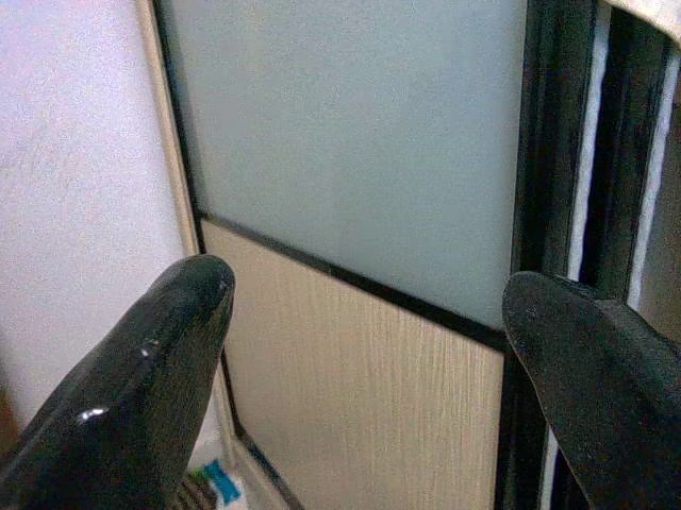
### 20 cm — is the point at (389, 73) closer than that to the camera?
Nope

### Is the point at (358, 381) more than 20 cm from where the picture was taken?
Yep

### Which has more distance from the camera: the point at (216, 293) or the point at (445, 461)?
The point at (445, 461)

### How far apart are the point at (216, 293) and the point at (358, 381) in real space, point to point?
51.6 cm

